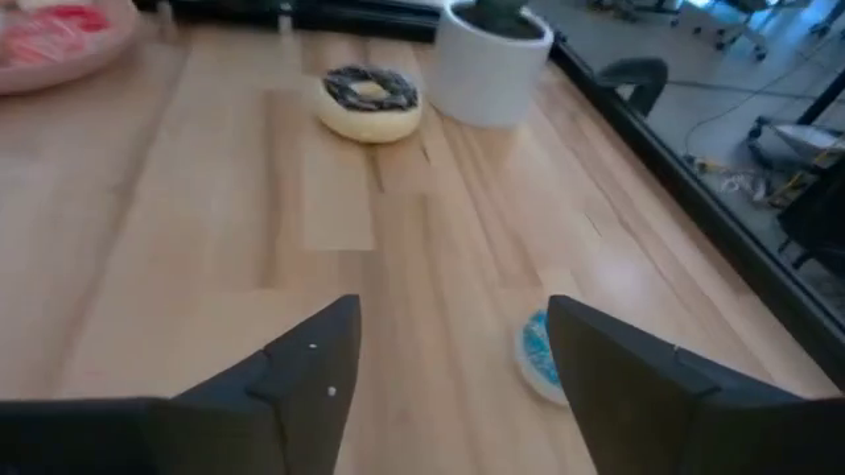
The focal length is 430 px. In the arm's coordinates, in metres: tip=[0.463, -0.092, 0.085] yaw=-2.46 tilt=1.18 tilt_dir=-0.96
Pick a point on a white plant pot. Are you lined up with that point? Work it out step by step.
White plant pot: pixel (491, 60)
Going straight down, the gripper lands at: (401, 457)
Gap right in the image: about 0.048 m
Gap up in the image: about 0.270 m
Image right, in the arm's axes = (cos(yaw), sin(yaw)) = (cos(-2.46), sin(-2.46)) = (-0.777, -0.630)
Image up, in the arm's axes = (-sin(yaw), cos(yaw)) = (0.630, -0.777)
Move = gap right * image right + gap up * image up = 0.048 * (-0.777, -0.630) + 0.270 * (0.630, -0.777) = (0.133, -0.240) m
Target = tip + move = (0.463, -0.092) + (0.133, -0.240) = (0.596, -0.332) m
Distance to move = sqrt(0.133^2 + (-0.240)^2) = 0.274 m
Lined up (within 0.02 m)? 0.274 >= 0.02, so no
